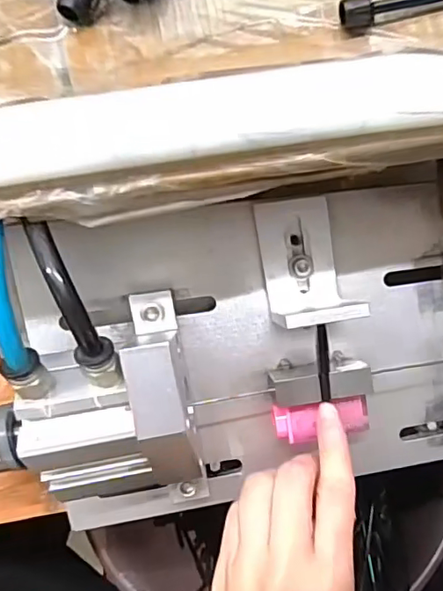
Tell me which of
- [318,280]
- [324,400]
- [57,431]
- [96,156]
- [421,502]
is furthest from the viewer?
[421,502]

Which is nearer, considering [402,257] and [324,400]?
[324,400]

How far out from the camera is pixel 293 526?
0.218 meters

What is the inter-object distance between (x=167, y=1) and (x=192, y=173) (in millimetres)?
70

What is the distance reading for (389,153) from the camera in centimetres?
20.9

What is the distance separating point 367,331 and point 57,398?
158 millimetres

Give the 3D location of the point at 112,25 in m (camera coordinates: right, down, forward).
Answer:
(-0.037, -0.097, 0.228)

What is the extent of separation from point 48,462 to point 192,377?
0.268 feet

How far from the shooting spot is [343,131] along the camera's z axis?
0.200 meters

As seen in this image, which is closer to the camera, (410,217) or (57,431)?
(57,431)

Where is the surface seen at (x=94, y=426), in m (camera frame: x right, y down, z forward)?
(-0.051, 0.056, 0.231)

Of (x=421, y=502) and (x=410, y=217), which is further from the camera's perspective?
(x=421, y=502)

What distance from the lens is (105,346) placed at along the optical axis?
221 millimetres

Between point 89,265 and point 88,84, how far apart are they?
9.5 cm

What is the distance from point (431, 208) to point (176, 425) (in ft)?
0.587

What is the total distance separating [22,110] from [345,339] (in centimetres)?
17.7

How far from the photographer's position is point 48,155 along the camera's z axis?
205mm

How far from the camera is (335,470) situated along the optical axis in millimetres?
234

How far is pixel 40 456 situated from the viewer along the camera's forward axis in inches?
8.92

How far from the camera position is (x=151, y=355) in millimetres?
218

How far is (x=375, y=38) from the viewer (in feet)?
0.710

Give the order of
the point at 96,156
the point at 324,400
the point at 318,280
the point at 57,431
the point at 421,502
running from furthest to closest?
the point at 421,502
the point at 318,280
the point at 324,400
the point at 57,431
the point at 96,156

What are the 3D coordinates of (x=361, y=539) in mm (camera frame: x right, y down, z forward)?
(116, 204, 410)
